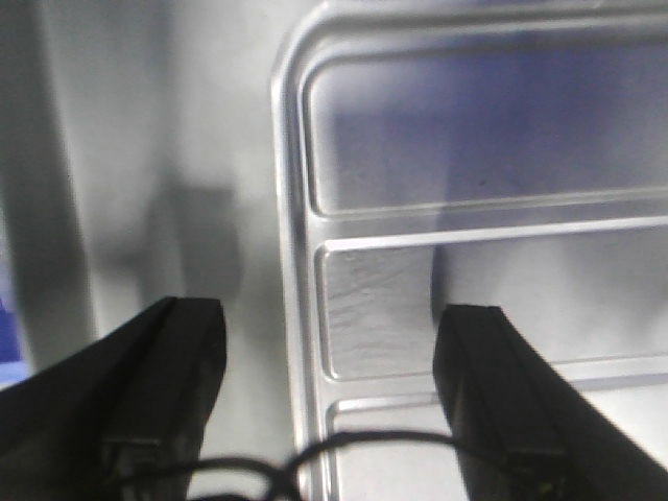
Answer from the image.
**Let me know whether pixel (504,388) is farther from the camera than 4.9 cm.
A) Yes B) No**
A

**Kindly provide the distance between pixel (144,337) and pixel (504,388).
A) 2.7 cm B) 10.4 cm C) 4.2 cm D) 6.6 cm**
D

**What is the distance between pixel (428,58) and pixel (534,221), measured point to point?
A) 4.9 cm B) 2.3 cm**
A

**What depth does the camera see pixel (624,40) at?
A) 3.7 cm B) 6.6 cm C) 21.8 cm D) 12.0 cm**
D

